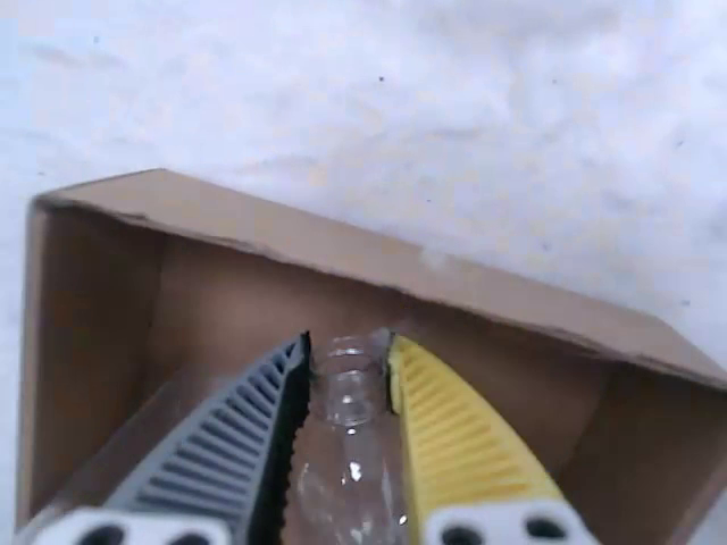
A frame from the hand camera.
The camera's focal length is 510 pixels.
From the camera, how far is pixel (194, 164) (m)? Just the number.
0.160
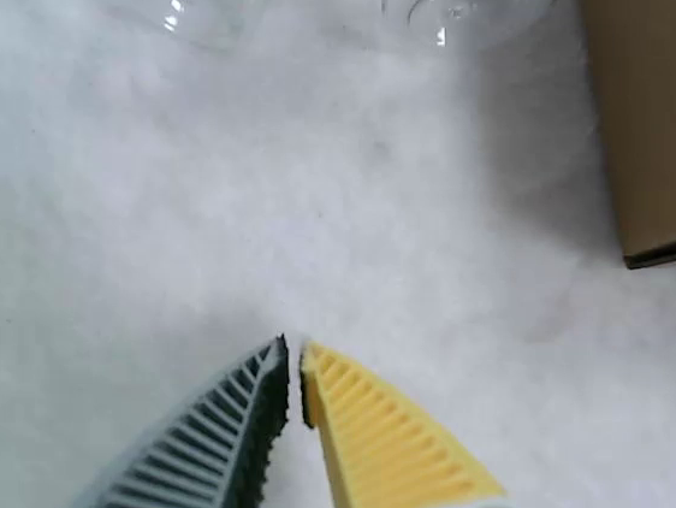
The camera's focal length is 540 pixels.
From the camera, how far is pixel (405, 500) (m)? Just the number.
0.085
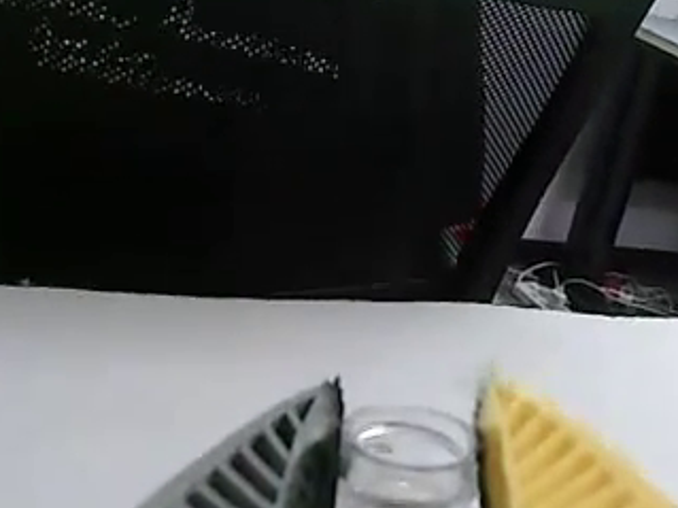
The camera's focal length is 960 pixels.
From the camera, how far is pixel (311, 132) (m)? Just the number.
0.575
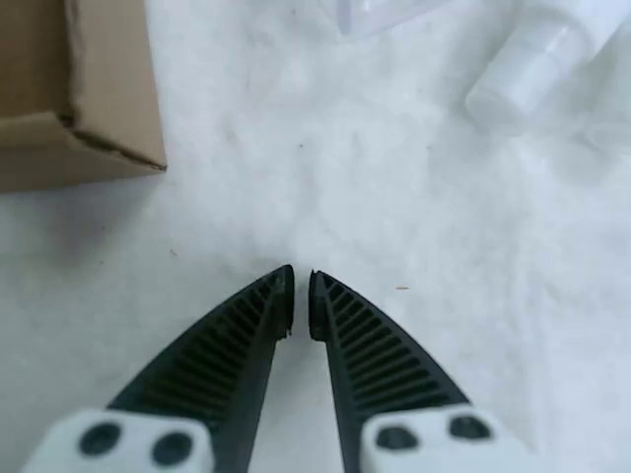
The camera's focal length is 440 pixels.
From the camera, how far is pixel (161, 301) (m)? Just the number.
0.167
